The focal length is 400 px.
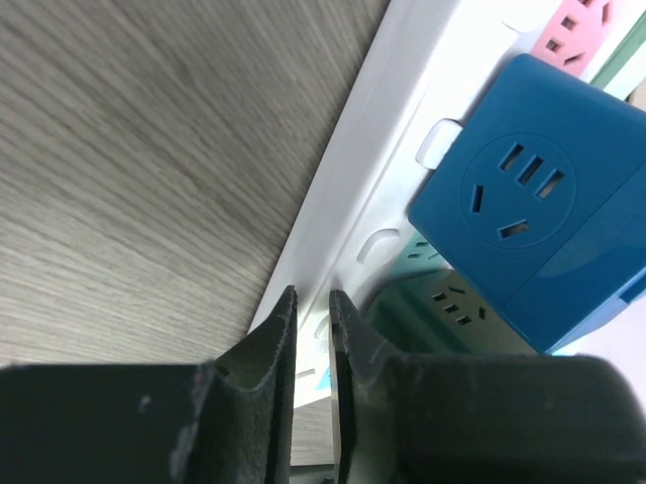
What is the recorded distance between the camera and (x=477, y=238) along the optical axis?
121mm

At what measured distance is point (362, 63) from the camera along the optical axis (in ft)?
0.401

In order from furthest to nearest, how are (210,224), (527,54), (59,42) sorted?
1. (210,224)
2. (527,54)
3. (59,42)

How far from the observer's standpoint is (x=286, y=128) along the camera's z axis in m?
0.125

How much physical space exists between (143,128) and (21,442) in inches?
3.52

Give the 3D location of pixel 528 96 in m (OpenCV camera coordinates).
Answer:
(0.057, -0.041, 0.108)

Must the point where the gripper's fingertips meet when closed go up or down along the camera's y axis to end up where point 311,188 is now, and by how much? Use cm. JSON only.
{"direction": "up", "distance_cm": 3.8}

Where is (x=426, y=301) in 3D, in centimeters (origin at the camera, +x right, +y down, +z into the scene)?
(4.1, 2.3, 15.8)

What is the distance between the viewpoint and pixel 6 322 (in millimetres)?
122

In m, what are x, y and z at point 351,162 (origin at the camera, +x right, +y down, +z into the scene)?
(0.009, -0.026, 0.127)

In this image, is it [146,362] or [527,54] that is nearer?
[527,54]

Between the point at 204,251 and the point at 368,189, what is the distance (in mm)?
64

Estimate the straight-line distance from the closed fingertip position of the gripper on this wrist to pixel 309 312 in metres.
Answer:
0.011

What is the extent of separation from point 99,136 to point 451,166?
0.332 ft

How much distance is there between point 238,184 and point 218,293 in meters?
0.054

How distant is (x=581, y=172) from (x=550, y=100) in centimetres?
2.1

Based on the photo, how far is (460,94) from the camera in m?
0.114

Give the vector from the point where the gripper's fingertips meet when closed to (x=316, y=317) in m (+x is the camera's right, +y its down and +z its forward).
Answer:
(0.000, 0.011, 0.011)

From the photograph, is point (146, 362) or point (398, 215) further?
point (146, 362)

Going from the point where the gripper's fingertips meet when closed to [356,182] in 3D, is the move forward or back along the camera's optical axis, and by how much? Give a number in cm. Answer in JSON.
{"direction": "back", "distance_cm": 2.3}

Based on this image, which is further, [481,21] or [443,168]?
[443,168]

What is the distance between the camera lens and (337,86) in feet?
0.405

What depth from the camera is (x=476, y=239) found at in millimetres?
122

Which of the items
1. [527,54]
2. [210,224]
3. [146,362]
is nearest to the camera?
[527,54]

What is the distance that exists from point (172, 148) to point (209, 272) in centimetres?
5.6

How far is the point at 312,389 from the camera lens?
0.198 meters

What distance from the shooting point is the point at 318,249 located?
14.5 centimetres
